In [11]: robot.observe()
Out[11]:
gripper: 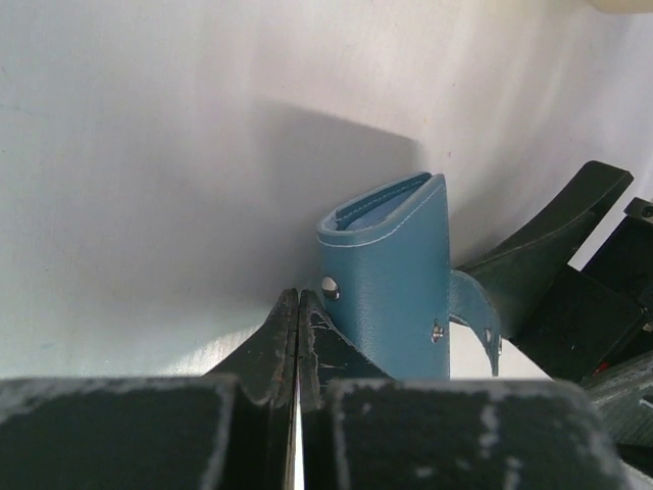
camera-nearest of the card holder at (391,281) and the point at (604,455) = The point at (604,455)
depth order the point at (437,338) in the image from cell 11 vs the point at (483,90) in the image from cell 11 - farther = The point at (483,90) in the image from cell 11
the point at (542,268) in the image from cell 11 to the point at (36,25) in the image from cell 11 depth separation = 0.130 m
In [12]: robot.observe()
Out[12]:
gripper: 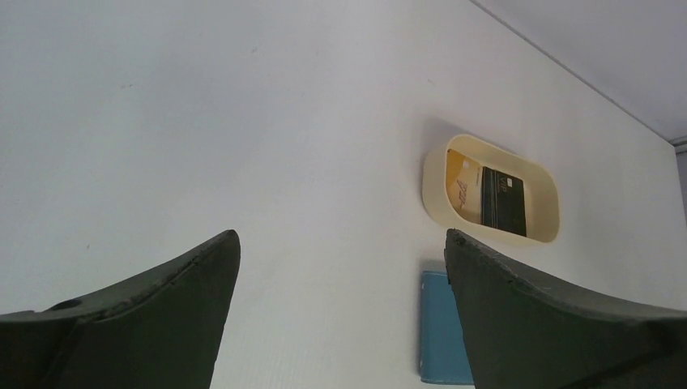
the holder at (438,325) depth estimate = 0.347 m
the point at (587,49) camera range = 0.563 m
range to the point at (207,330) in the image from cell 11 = 0.134 m
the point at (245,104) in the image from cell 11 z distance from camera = 0.118 m
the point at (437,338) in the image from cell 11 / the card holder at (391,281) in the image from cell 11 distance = 0.042 m
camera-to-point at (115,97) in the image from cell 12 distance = 0.272 m
